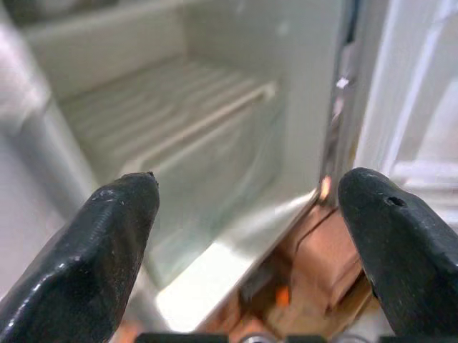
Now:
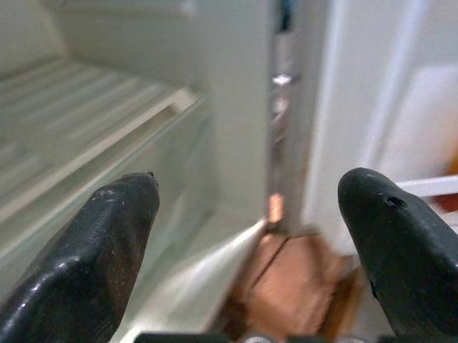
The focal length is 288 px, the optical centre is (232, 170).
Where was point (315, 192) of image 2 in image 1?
hidden
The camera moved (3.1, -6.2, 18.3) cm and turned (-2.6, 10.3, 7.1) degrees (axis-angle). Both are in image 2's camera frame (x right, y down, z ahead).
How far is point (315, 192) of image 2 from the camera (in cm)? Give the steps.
Same point in image 1: hidden, so can't triangulate
Estimated depth ≈ 39.0 cm
